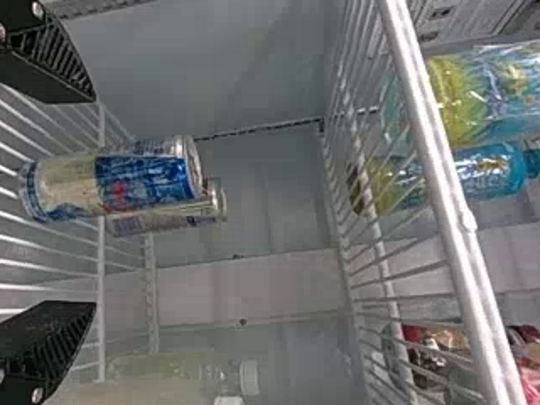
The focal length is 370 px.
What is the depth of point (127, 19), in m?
0.330
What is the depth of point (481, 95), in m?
0.218
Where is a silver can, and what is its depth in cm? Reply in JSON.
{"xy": [205, 211], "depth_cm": 39.2}
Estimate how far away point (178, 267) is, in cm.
54.7
